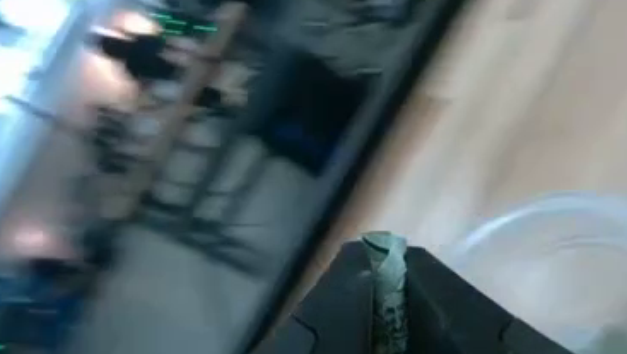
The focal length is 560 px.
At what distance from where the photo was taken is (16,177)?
3116 mm

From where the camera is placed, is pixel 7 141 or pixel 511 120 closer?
pixel 511 120

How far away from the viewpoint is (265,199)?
3.035 metres

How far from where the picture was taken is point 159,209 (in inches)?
120.05

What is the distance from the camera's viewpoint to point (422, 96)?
41.2cm

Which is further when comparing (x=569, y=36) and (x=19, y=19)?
(x=19, y=19)

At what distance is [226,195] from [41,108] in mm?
1145

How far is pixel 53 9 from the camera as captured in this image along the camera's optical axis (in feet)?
10.408

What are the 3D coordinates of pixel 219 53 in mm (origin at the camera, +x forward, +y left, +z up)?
(2990, 501, 659)

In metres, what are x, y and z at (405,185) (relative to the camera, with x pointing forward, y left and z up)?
(0.365, -0.061, -0.006)

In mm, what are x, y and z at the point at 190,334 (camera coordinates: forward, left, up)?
(3156, 691, -888)

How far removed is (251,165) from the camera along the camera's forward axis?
3.010 m

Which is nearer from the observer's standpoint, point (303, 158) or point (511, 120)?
point (511, 120)

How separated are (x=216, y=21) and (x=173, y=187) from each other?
923 mm

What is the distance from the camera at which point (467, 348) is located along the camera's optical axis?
0.065 meters

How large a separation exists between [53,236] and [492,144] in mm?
3256

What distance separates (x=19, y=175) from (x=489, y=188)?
3.305m

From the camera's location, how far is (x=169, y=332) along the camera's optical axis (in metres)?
3.155

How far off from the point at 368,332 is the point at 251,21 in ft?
10.044

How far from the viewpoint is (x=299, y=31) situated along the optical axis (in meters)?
3.010

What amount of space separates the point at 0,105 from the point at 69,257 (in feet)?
3.046
